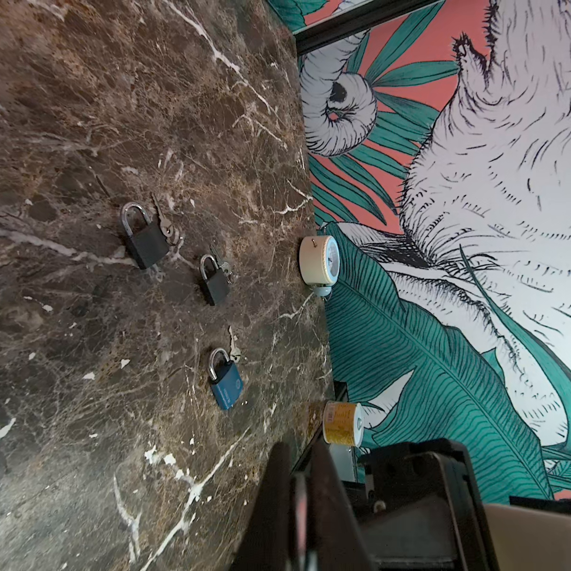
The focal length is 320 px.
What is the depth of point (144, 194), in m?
0.289
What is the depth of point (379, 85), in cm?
65.8
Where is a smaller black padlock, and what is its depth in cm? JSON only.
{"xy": [217, 288], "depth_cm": 35.3}
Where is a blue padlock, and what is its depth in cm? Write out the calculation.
Position in the image: (226, 383)
Edge pixels: (213, 350), (234, 403)
Span in the image = √((234 - 213)² + (403 - 350)²) = 57 px
Real span ≈ 6.0 cm
Depth = focal length · real span / span in the image = 320 · 6.0 / 57 = 33.7 cm
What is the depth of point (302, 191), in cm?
61.7
